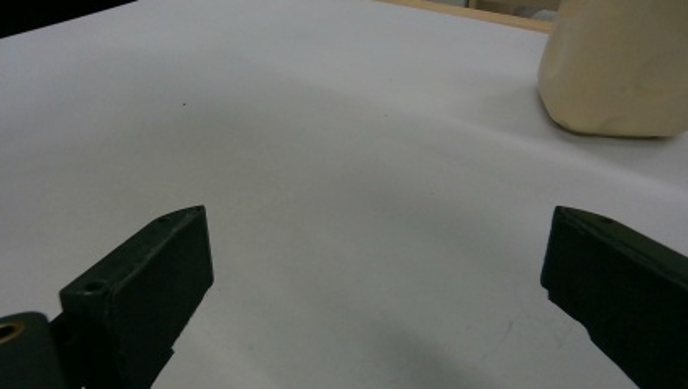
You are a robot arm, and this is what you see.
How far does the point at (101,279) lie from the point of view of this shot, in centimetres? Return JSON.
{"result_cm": 6.2}
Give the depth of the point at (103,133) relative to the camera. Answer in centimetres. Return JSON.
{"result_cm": 26.4}
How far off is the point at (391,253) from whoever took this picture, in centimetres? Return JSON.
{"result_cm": 17.2}
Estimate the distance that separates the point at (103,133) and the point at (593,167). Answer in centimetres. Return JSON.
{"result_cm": 33.5}
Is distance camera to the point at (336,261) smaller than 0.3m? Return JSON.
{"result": true}
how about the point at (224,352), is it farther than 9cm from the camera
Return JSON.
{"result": true}
